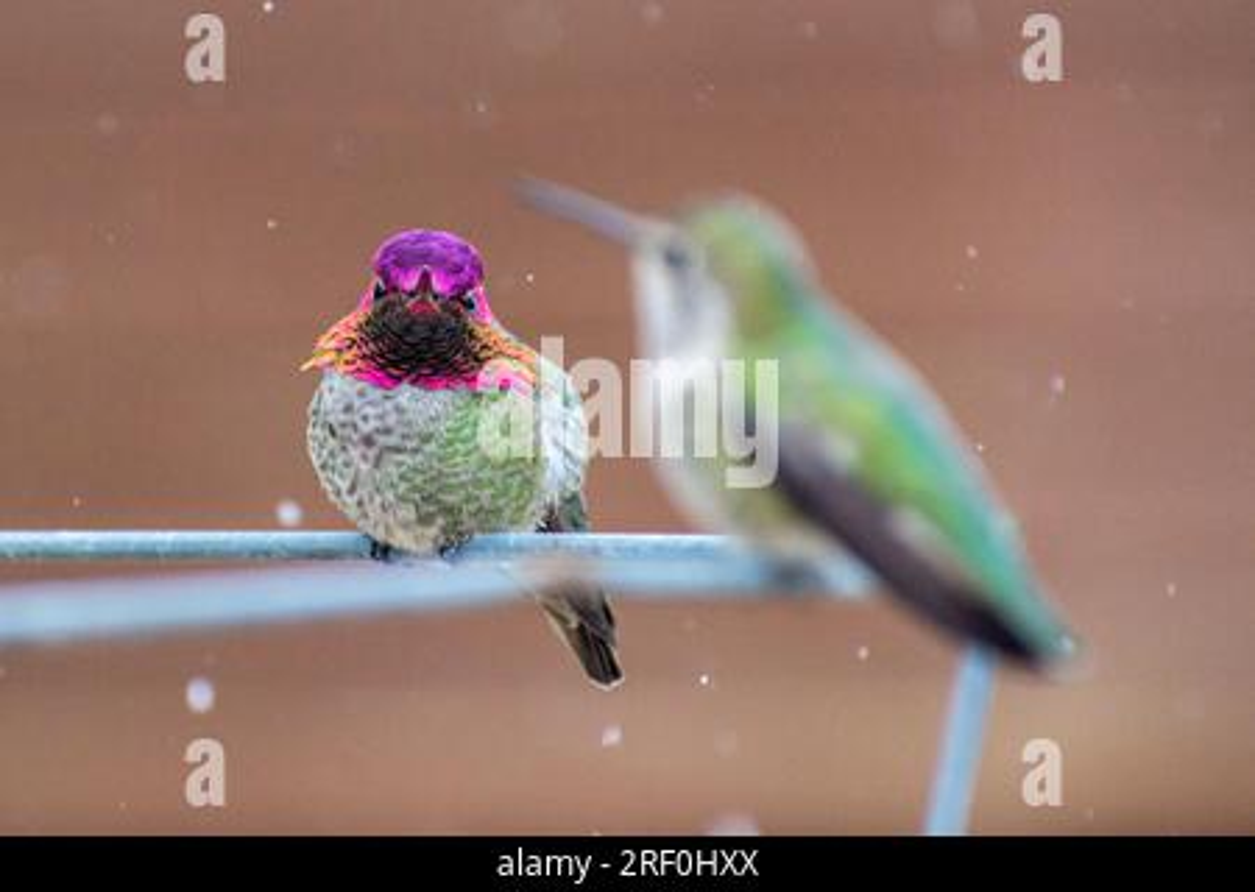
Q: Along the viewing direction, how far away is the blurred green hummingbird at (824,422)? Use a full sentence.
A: Judging by eye, the blurred green hummingbird at (824,422) is 0.393 m from the camera.
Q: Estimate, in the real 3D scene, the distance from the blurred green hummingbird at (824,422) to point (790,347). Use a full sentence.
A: The real-world distance between the blurred green hummingbird at (824,422) and point (790,347) is approximately 0.013 m.
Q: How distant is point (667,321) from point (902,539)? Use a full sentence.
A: The distance from point (902,539) to point (667,321) is 0.048 m.
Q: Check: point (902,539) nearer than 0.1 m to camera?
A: no
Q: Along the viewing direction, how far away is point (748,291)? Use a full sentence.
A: Along the camera's viewing axis, point (748,291) is 0.398 m out.
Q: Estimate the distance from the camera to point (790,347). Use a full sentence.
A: The distance from the camera to point (790,347) comes out to 0.400 m.
